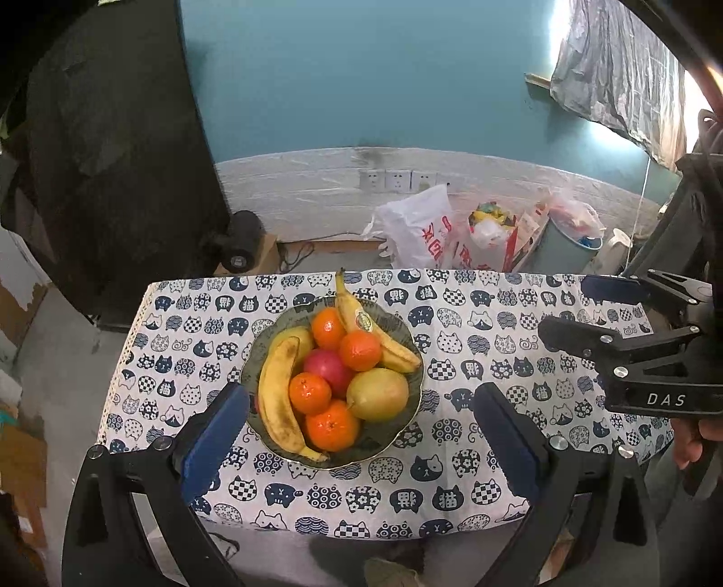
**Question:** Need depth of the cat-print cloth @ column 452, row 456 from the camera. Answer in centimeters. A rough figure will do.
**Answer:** 29

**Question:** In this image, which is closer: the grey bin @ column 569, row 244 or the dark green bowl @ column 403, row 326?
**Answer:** dark green bowl

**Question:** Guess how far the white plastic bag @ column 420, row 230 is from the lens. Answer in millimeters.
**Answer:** 801

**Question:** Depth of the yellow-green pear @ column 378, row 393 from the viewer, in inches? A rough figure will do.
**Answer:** 11

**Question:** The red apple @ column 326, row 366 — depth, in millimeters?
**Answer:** 323

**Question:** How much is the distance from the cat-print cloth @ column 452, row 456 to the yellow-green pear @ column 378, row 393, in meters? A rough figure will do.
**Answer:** 0.13

